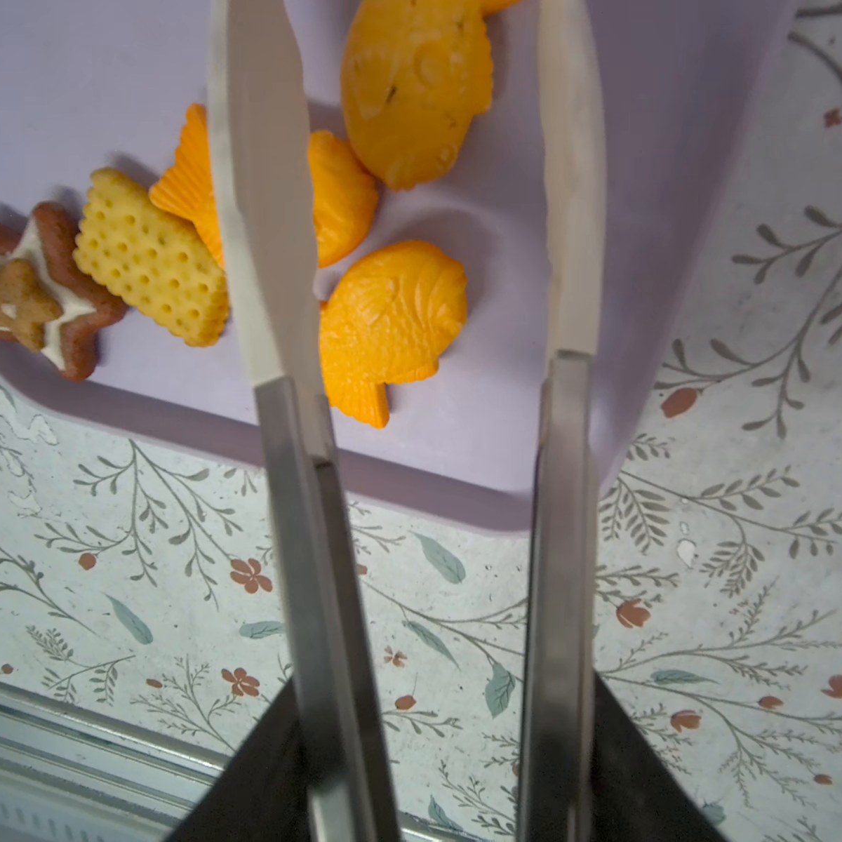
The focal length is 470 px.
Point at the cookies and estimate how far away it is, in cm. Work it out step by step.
Position in the image: (396, 320)
Endpoints: (334, 291), (439, 365)
Apparent span = √((439 - 334)² + (365 - 291)²) = 128 px
Real span ≈ 3.5 cm
Depth = focal length × real span / apparent span = 470 × 3.5 / 128 = 12.9 cm
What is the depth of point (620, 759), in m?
0.068
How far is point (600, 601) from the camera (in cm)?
17.9
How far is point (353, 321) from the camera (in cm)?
13.1
